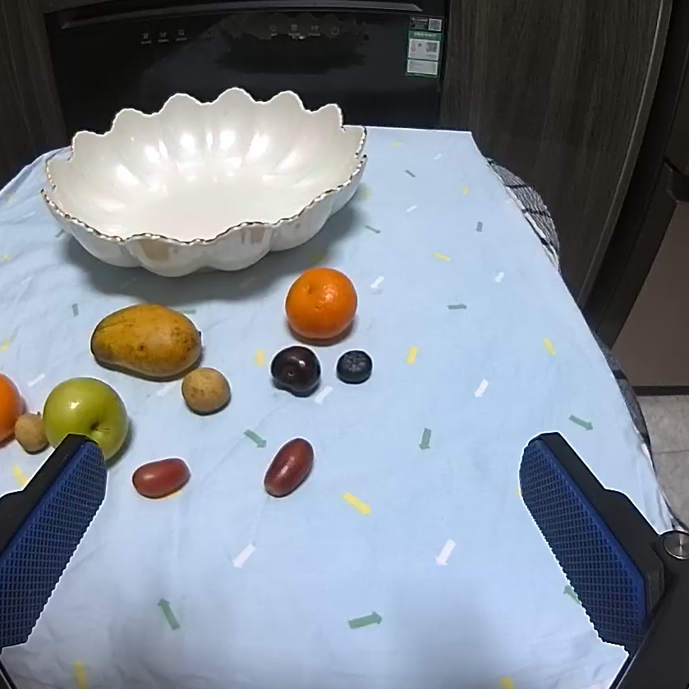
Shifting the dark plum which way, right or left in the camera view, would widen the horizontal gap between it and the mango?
right
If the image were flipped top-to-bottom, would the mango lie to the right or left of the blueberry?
left
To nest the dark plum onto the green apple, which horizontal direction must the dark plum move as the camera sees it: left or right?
left
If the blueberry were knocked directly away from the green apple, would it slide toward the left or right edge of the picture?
right
